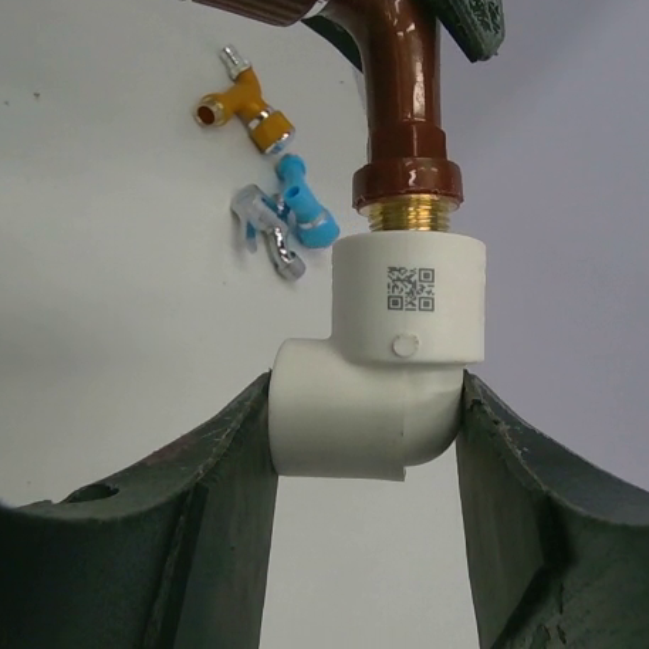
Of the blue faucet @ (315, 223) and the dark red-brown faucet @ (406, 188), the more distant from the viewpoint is the blue faucet.
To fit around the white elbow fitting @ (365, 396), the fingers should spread 46 millimetres.
